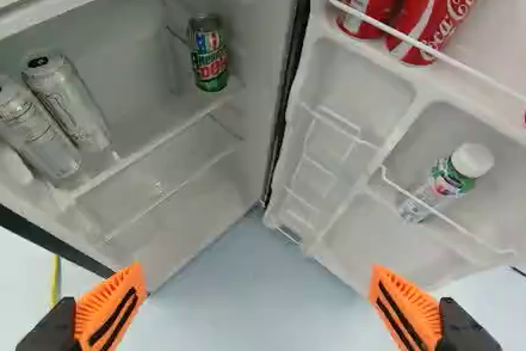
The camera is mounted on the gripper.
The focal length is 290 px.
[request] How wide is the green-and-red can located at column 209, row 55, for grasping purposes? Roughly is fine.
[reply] ~6 cm
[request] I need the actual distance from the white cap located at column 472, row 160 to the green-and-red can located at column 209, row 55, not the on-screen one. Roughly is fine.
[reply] ~42 cm
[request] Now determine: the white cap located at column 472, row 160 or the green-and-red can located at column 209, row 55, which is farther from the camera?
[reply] The green-and-red can
